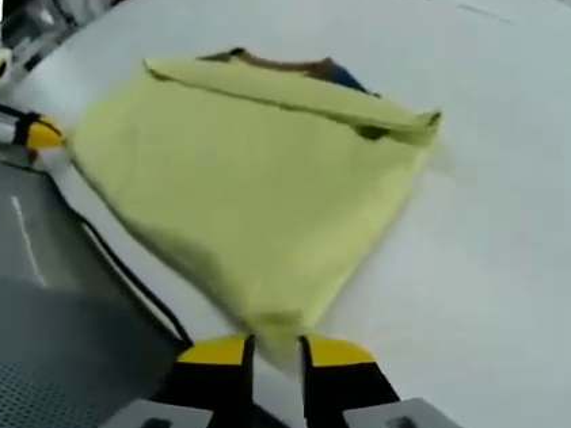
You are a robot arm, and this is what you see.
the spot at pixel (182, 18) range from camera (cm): 48.0
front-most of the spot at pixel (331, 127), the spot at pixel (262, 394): spot at pixel (262, 394)
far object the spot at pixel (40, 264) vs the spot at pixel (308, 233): spot at pixel (40, 264)
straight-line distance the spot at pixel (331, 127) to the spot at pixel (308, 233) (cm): 8.6
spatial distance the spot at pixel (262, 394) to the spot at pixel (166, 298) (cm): 8.1
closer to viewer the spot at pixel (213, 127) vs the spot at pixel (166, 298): spot at pixel (166, 298)
